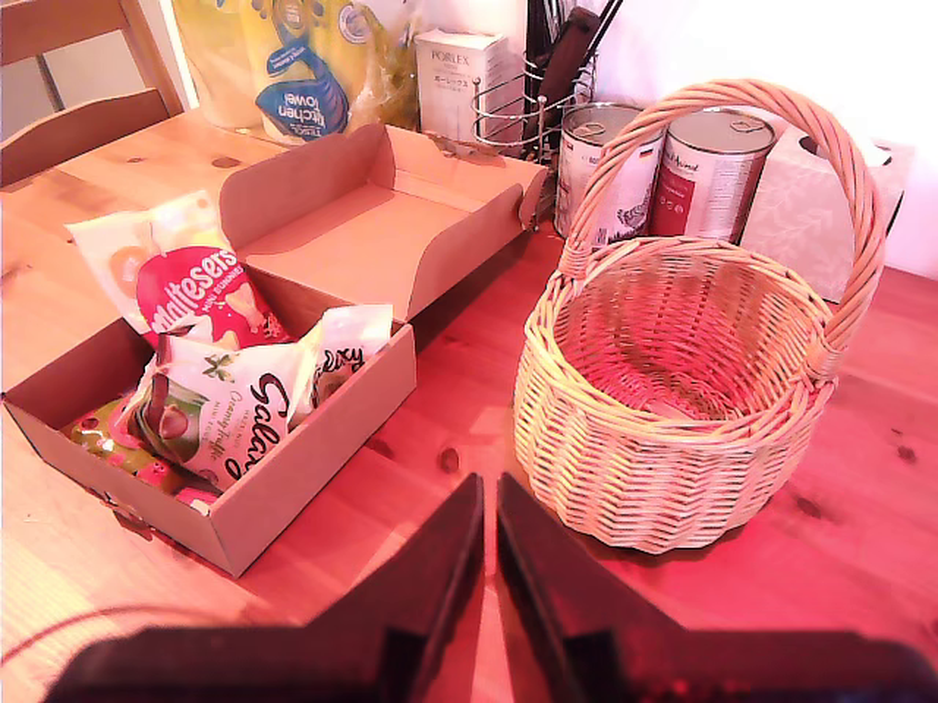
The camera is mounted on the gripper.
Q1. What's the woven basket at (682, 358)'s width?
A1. about 169 millimeters

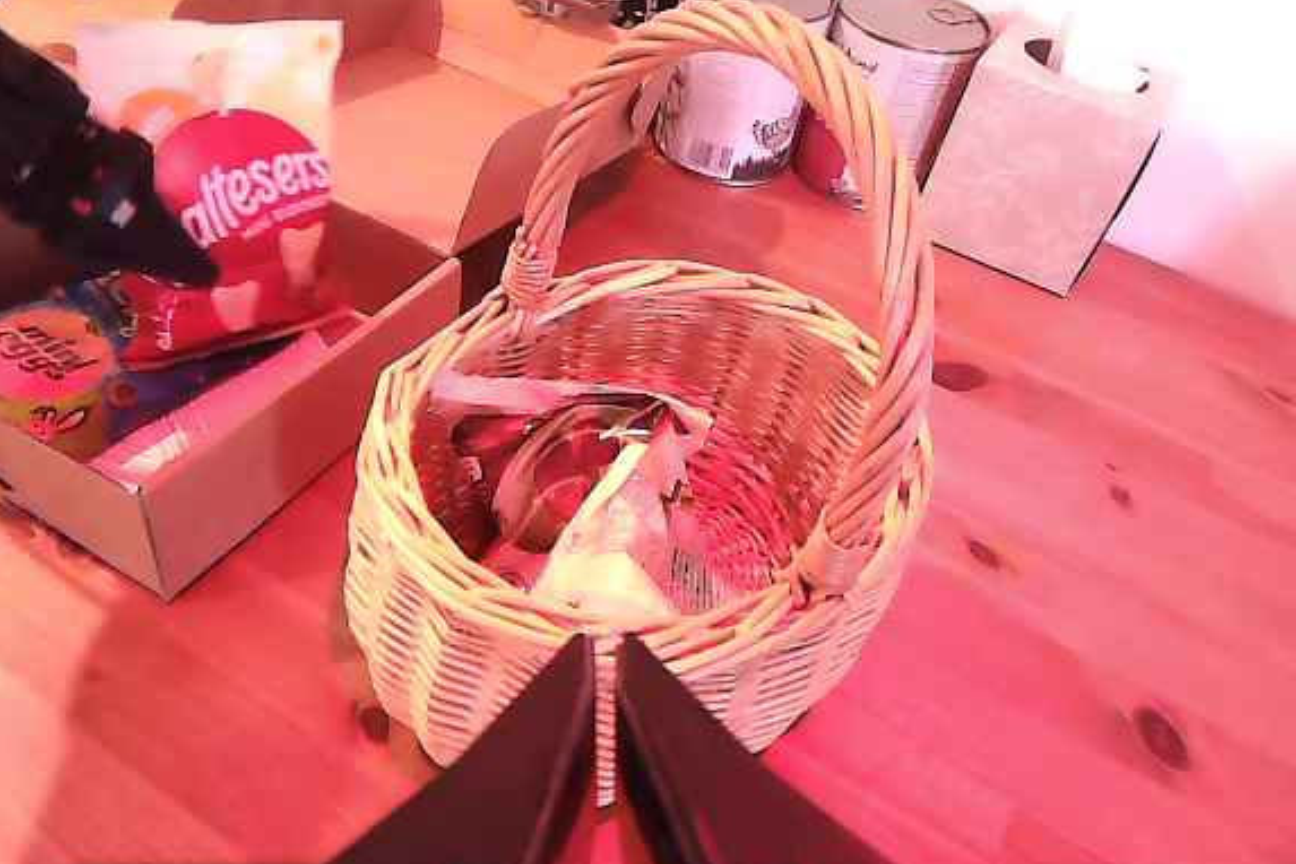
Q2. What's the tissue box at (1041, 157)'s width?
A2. about 110 millimeters

